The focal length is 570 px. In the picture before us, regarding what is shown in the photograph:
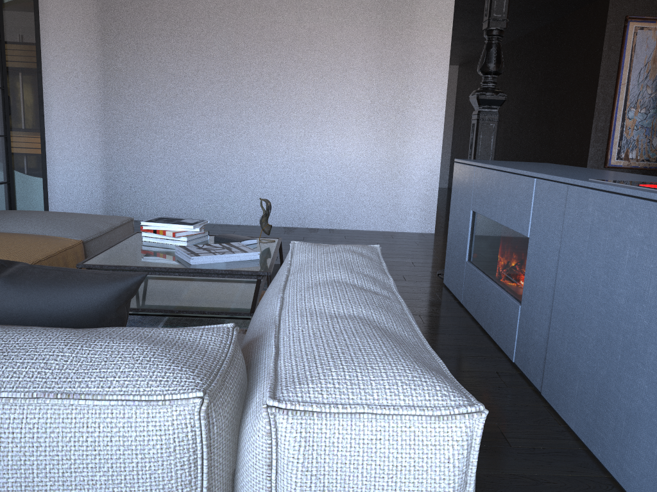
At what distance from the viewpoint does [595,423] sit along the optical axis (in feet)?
5.80

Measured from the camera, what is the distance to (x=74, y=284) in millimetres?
971

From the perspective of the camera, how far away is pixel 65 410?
67 centimetres

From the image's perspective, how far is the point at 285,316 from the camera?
1001 millimetres

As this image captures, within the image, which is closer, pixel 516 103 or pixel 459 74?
pixel 516 103

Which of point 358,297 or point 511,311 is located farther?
point 511,311

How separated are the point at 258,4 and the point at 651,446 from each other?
5.10 m

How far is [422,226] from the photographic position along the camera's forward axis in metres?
5.90

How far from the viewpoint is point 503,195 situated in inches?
106

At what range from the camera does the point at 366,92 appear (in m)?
5.62

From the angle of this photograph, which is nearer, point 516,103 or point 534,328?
point 534,328

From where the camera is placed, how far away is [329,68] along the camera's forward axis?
5.57m

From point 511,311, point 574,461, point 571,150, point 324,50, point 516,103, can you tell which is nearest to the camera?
point 574,461

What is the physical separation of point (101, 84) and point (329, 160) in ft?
7.69

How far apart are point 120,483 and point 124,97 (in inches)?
217

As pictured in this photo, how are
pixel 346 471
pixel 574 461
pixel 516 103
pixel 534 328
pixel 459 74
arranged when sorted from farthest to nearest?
pixel 459 74
pixel 516 103
pixel 534 328
pixel 574 461
pixel 346 471

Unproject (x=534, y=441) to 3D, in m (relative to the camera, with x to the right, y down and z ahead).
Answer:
(0.67, 0.63, 1.86)

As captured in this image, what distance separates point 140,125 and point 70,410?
5386 millimetres

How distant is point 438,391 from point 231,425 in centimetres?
27

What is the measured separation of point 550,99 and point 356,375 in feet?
22.7

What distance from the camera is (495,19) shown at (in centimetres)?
367

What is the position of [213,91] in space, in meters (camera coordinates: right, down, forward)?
(-1.13, -1.55, 5.58)

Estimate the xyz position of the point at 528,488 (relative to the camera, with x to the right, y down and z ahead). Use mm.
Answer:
(564, 675, 1606)
